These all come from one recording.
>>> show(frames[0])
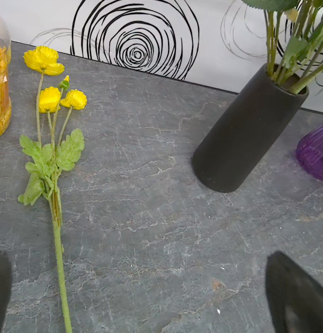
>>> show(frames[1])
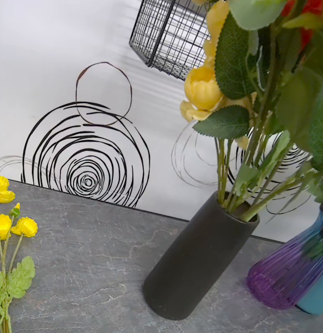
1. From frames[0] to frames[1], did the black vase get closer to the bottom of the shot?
Yes.
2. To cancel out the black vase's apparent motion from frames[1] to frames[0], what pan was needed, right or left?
Right.
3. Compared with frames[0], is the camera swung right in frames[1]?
Yes.
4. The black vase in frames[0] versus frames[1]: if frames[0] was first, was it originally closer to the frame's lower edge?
No.
